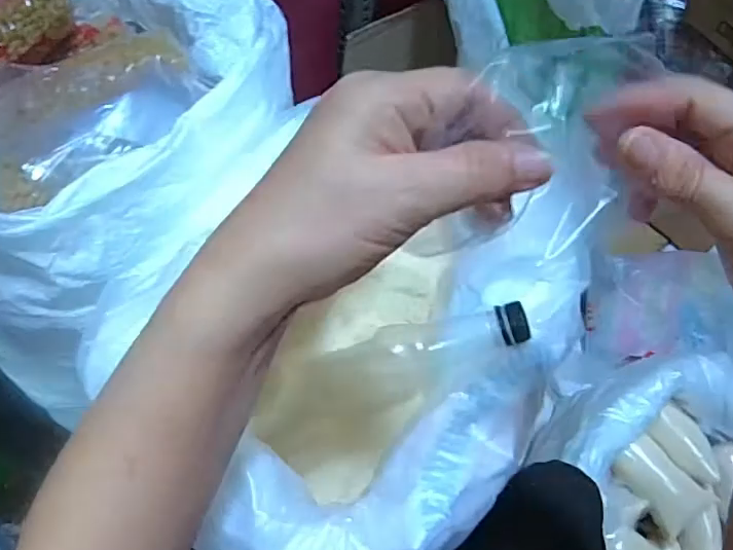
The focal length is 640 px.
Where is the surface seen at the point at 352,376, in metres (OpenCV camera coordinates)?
(-0.011, 0.081, 0.500)

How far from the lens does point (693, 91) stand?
20.4 centimetres

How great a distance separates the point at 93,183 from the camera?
0.387m

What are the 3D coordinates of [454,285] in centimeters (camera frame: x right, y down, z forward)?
(6.7, 0.7, 48.9)

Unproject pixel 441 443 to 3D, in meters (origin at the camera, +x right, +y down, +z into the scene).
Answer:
(0.051, 0.113, 0.415)

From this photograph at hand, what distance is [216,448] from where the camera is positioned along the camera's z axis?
0.811 ft

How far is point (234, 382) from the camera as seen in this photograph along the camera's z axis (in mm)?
237

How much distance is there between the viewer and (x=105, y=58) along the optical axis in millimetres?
480

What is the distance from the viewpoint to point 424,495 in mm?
378

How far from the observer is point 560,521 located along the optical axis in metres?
0.548

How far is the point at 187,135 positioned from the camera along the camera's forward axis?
1.350ft

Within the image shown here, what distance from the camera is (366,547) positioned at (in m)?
0.345
